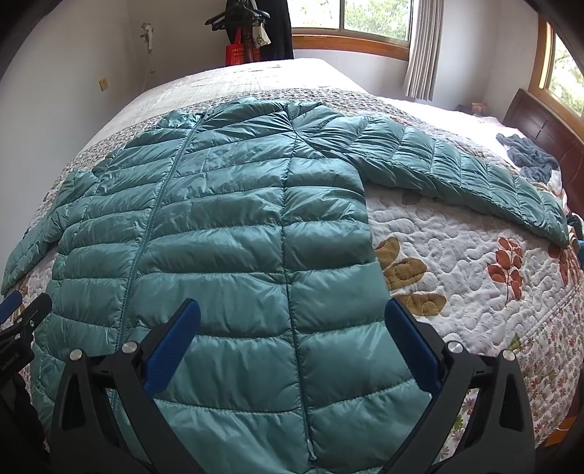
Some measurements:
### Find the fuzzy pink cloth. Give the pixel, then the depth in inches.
This image doesn't seem to have a fuzzy pink cloth in it.

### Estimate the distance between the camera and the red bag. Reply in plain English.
44.5 inches from the camera.

